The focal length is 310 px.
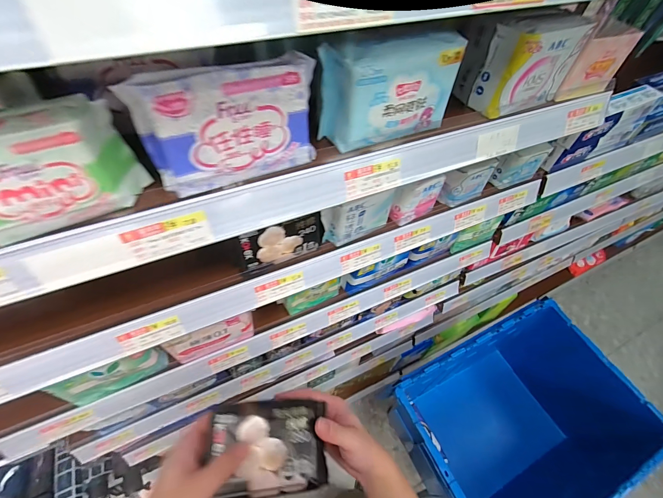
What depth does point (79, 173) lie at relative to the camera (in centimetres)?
19.9

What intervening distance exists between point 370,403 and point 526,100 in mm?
1489

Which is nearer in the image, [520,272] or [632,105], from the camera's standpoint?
[632,105]

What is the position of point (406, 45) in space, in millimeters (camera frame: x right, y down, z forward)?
(60, -164, 250)

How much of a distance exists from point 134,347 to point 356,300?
35.8 centimetres

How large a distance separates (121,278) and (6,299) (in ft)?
0.48

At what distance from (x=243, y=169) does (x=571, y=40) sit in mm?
348

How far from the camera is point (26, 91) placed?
21.9 cm

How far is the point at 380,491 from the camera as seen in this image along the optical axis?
1.306 ft

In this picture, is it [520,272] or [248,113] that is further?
[520,272]

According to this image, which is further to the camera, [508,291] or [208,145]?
[508,291]

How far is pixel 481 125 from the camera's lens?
34.2 centimetres

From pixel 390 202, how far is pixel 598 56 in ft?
0.92

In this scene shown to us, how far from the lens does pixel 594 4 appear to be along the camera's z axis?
42.3 centimetres

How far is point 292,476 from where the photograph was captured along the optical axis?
0.34 metres

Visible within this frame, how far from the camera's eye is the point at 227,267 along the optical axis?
0.42 m

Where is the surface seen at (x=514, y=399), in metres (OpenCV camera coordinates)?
(0.735, 0.602, 1.243)

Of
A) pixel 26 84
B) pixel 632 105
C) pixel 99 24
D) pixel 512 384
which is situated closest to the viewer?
pixel 99 24

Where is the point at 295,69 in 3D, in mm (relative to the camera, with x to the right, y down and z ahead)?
(-25, -126, 218)

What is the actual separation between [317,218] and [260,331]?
0.861 feet

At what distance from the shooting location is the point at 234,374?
0.64 meters

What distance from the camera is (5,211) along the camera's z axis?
0.634ft

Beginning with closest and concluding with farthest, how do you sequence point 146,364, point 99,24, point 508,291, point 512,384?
point 99,24
point 146,364
point 512,384
point 508,291
